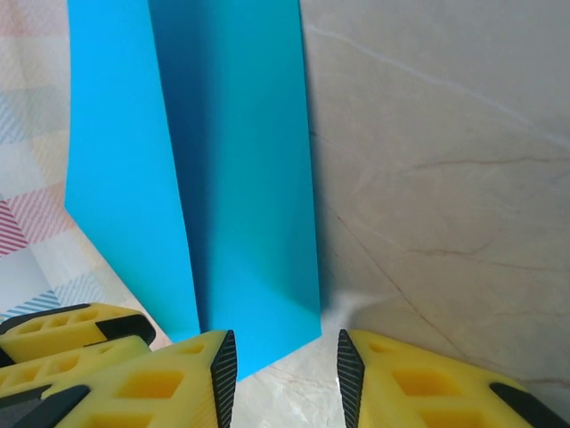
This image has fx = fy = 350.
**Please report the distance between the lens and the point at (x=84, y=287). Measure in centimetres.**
It's about 35.9 centimetres away.

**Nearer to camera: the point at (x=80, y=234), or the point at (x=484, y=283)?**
I'd say the point at (x=484, y=283).

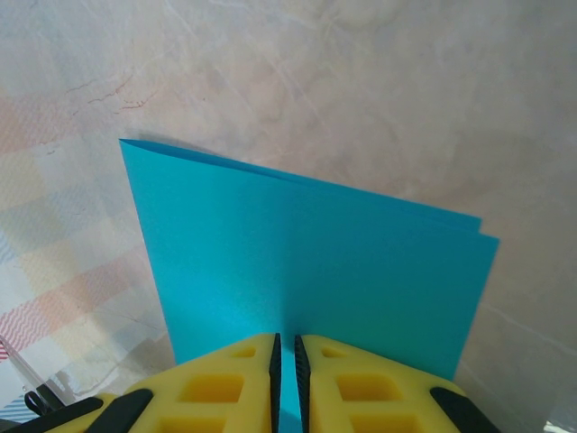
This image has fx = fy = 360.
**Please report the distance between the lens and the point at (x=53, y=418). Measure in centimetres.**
It's about 13.4 centimetres away.

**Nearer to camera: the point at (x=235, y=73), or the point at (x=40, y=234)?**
I'd say the point at (x=235, y=73).

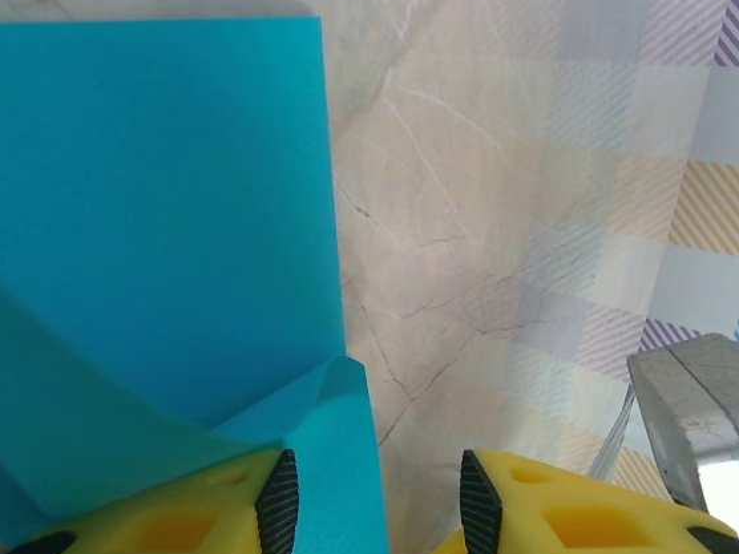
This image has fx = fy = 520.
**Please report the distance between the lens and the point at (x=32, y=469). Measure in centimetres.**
It's about 6.0 centimetres away.

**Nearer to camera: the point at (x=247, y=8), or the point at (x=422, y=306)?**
I'd say the point at (x=247, y=8).

